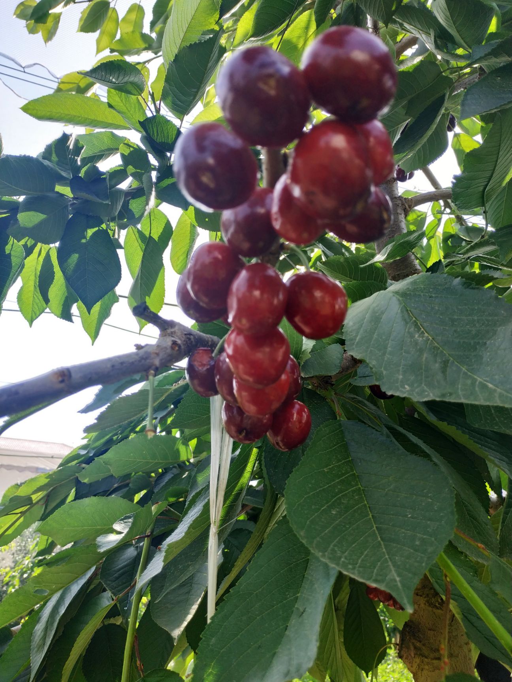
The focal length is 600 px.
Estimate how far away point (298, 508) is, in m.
0.279
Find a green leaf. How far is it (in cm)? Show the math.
Location: (360, 511)
Endpoints: (309, 446), (428, 565)
Span in the image = sqrt((428 - 309)**2 + (565 - 446)**2) = 168 px
Real span ~ 7.8 cm
Distance = focal length * real span / span in the image = 600 * 7.8 / 168 = 27.9 cm
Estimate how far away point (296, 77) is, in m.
0.195
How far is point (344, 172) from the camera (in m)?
0.189
